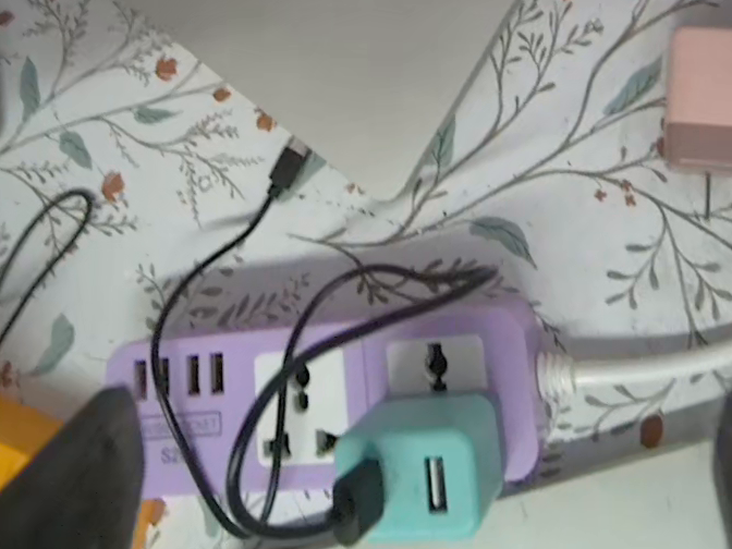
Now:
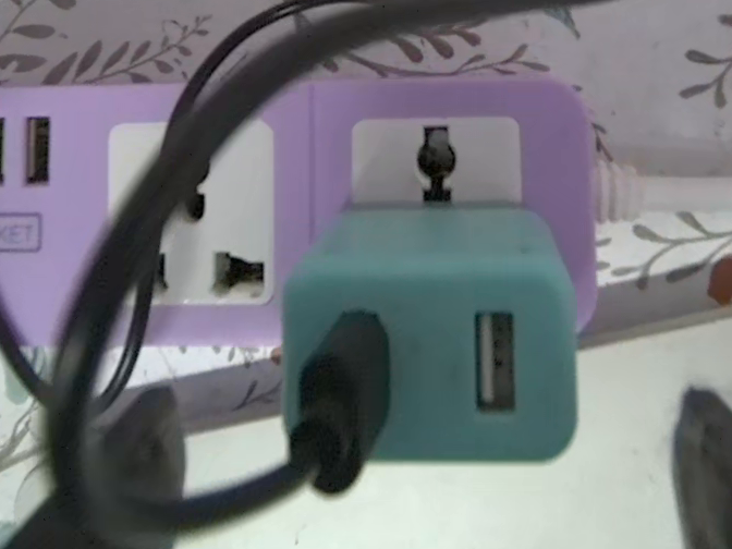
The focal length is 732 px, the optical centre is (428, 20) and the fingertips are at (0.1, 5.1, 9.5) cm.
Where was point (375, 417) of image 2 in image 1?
[370, 512]
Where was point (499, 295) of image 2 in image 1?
[438, 447]
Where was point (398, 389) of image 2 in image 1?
[388, 501]
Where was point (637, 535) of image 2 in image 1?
out of view
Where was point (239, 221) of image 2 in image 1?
[327, 410]
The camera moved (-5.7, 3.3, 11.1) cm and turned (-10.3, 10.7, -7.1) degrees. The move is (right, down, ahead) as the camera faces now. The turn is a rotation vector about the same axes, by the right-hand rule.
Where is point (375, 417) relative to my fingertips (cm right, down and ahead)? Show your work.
Same point in image 1: (370, 512)
Lens distortion: small
With the camera's turn undone = (370, 512) rotated by (10.3, -10.7, 7.1) degrees = (191, 336)
Disparity in x = 191 - 375 = -184 px
Pixels from centre = 191 - 428 = -237 px
Depth = (focal length * move right - pixels from centre * move ahead) / disparity = (732 * (-5.7) - (-237) * 11.1) / (-184) = (-4172.4 - (-2630.7)) / (-184) = -1541.7 / (-184) = 8.4 cm
Right of the camera ~ -0.6 cm
Down from the camera ~ 4.2 cm
From the fingertips = (right, down, depth) - fingertips = (-0.6, 4.2, 8.4) - (0.1, 5.1, 9.5) = (-0.7, -0.9, -1.1) cm
Between the fingers? maybe
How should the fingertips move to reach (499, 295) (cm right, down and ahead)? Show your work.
Same point in image 1: (438, 447)
Lens distortion: small
With the camera's turn undone = (438, 447) rotated by (10.3, -10.7, 7.1) degrees = (263, 282)
Disparity in x = 263 - 499 = -236 px
Pixels from centre = 263 - 428 = -165 px
Depth = (focal length * move right - pixels from centre * move ahead) / disparity = (732 * (-5.7) - (-165) * 11.1) / (-236) = (-4172.4 - (-1831.5)) / (-236) = -2340.9 / (-236) = 9.9 cm
Right of the camera ~ 1.0 cm
Down from the camera ~ 3.5 cm
From the fingertips = (right, down, depth) - fingertips = (1.0, 3.5, 9.9) - (0.1, 5.1, 9.5) = (0.9, -1.6, 0.4) cm
Between the fingers? maybe
